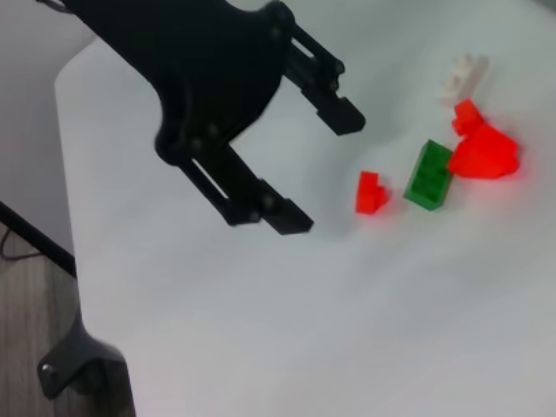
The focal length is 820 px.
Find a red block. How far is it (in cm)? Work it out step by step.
Pixel: (370, 197)
Endpoints: (371, 213), (375, 173)
Size in pixels = √((375 − 371)² + (213 − 173)²) = 40 px
Physical size ≈ 2.0 cm
Distance from the camera = focal length × physical size ÷ size in pixels = 820 × 2.0 ÷ 40 = 41.0 cm
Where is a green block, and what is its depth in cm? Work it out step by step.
Pixel: (429, 183)
Endpoints: (414, 169), (449, 183)
Size in pixels = √((449 − 414)² + (183 − 169)²) = 38 px
Physical size ≈ 1.9 cm
Distance from the camera = focal length × physical size ÷ size in pixels = 820 × 1.9 ÷ 38 = 41.0 cm
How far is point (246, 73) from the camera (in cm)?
34.7
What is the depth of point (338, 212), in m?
0.438
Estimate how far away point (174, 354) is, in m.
0.434
